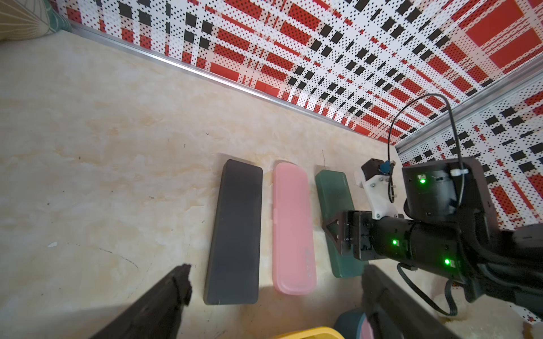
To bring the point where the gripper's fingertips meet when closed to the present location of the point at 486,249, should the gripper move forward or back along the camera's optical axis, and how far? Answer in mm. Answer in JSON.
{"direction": "forward", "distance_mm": 80}

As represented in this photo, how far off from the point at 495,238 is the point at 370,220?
0.430ft

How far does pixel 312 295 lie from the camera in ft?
1.037

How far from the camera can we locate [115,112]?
294mm

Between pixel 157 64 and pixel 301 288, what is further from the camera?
pixel 157 64

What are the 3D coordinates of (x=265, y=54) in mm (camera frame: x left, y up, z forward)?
(19, 245, 440)

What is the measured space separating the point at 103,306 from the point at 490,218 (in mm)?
401

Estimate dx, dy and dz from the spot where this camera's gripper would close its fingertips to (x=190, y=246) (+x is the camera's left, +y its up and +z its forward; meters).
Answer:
(0.116, -0.052, 0.168)

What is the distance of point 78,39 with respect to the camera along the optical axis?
316 mm

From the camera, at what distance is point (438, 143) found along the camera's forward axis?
0.635 meters

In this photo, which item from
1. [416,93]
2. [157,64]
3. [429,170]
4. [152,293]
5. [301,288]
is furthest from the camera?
[416,93]

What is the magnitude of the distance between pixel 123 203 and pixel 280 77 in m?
0.419

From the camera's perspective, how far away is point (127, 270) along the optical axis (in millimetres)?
224

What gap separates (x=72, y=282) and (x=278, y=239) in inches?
9.72

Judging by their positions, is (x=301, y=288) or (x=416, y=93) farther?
(x=416, y=93)

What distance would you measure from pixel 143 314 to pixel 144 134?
298mm

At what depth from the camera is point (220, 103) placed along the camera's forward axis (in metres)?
0.399

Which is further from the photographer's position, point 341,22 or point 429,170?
point 341,22

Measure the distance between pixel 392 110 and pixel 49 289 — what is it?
2.552 feet

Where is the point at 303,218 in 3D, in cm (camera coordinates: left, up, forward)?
(-5.4, -8.8, 35.5)

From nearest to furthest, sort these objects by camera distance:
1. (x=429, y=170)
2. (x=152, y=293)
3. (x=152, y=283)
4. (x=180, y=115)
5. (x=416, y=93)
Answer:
(x=152, y=293), (x=429, y=170), (x=152, y=283), (x=180, y=115), (x=416, y=93)

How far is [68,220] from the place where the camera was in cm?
21.9

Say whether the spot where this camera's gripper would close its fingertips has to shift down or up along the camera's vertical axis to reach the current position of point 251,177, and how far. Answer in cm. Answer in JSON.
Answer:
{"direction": "up", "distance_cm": 3.5}

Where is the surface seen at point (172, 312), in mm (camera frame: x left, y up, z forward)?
(45, -59, 84)

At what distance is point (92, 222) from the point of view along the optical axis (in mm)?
227

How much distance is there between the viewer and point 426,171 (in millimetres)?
207

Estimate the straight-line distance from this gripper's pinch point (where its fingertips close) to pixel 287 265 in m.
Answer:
0.227
